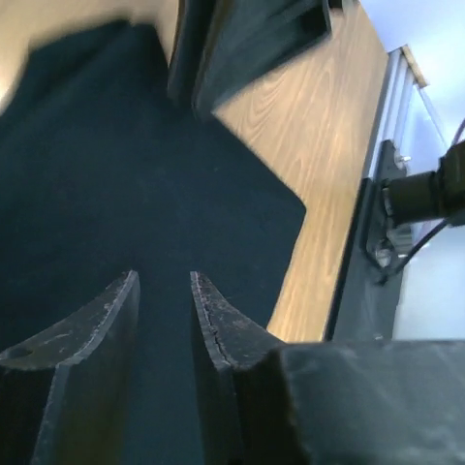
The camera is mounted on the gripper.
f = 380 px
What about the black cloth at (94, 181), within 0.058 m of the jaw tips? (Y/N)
N
